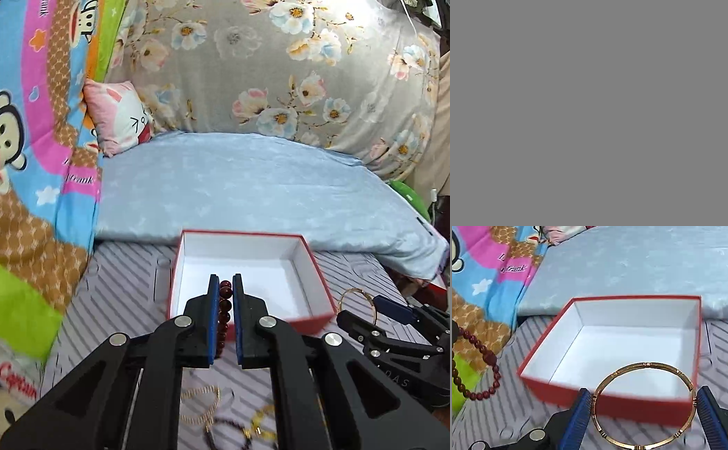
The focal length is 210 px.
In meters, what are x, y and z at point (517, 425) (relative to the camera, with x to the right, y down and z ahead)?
(-0.118, 0.130, 0.298)

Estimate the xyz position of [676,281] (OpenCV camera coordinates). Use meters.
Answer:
(0.166, -0.112, 0.386)

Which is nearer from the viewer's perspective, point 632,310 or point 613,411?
point 613,411

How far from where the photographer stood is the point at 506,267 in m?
0.631

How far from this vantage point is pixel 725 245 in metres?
0.464

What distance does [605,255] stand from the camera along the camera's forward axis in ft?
1.936

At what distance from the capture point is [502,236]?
671 mm

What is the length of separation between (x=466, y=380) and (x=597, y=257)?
47.2 centimetres

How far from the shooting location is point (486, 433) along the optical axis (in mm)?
304

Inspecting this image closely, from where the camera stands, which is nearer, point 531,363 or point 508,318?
point 531,363

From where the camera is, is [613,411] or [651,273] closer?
[613,411]

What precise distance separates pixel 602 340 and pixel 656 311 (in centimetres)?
10.6

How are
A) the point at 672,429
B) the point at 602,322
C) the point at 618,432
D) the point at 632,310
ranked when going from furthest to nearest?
1. the point at 602,322
2. the point at 632,310
3. the point at 618,432
4. the point at 672,429

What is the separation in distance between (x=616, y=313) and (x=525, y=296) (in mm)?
284

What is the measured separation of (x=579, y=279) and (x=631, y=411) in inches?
14.73

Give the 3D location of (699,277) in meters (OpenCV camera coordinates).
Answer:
(0.212, -0.121, 0.372)

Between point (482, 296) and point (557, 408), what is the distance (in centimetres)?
38.7

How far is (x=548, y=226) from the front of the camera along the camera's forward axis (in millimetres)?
841

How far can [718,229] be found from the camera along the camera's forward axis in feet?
1.887

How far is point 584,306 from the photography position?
0.394 metres

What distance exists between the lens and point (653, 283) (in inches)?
15.93

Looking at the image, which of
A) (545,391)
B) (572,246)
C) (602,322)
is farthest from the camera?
(572,246)

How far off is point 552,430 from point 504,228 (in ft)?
2.667
